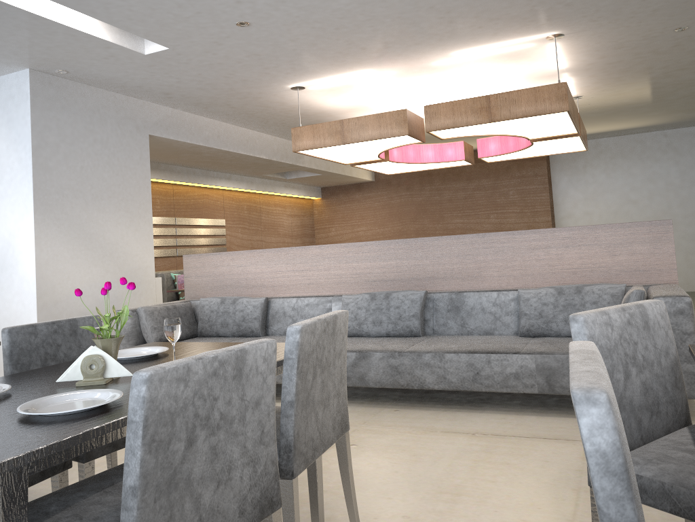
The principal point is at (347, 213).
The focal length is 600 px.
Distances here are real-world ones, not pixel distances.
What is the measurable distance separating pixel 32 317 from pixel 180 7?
2.58 metres

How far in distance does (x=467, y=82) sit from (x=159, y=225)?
165 inches

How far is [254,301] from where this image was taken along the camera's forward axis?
15.1ft

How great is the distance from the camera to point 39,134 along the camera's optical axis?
464 cm

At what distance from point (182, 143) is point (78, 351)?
428cm

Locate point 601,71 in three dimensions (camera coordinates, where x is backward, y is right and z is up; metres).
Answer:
(-5.76, 2.44, 1.36)

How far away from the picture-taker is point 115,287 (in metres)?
5.19

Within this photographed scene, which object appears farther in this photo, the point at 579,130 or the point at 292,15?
the point at 579,130

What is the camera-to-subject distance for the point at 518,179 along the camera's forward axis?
977 centimetres

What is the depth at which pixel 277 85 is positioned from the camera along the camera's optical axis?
550 cm

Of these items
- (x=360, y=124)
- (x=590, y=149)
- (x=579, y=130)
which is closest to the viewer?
(x=360, y=124)

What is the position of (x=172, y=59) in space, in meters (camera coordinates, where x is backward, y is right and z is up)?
(-4.62, -1.34, 1.19)

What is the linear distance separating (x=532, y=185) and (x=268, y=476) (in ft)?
29.5

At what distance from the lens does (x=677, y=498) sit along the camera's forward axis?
46.2 inches

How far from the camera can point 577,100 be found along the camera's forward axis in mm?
6924

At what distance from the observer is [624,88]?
256 inches

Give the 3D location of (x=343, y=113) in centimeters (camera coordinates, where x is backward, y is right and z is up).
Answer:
(-677, -5, 113)

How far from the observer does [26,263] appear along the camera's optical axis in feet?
14.9

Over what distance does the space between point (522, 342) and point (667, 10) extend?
2642 mm

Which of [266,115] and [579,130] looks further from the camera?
[266,115]

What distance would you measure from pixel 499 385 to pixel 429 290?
112 centimetres

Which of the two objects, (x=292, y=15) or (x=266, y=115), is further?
(x=266, y=115)

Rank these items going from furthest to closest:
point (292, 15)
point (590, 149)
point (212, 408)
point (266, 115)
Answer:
1. point (590, 149)
2. point (266, 115)
3. point (292, 15)
4. point (212, 408)
